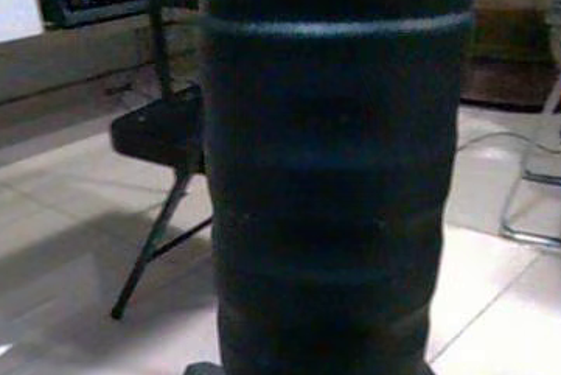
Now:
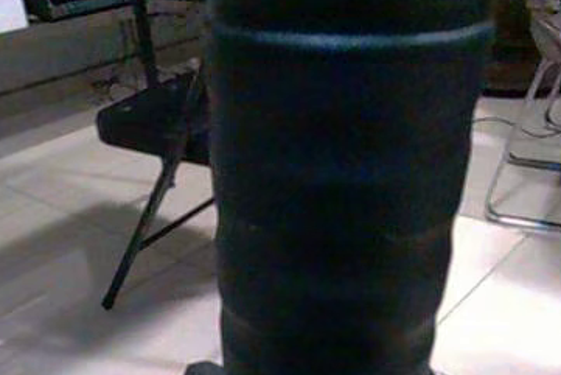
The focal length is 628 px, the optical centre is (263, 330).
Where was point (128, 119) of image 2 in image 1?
[141, 127]
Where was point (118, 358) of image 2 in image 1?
[126, 369]
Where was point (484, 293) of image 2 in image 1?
[496, 312]
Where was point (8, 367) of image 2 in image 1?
out of view
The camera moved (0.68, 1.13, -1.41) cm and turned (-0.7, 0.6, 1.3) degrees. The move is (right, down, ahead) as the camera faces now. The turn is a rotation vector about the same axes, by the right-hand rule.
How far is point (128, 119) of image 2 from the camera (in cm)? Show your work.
In image 1: (141, 127)
Lens distortion: small
With the camera's turn undone = (141, 127) rotated by (0.7, -0.6, -1.3) degrees = (129, 121)
Disparity in y = 121 - 119 = 2 px, too small to triangulate
Depth ~ 93.7 cm
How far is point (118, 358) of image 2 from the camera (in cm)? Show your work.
In image 1: (126, 369)
Lens distortion: small
With the camera's turn undone = (126, 369) rotated by (0.7, -0.6, -1.3) degrees = (120, 365)
Disparity in y = 365 - 358 = 7 px, too small to triangulate
Depth ~ 103.9 cm
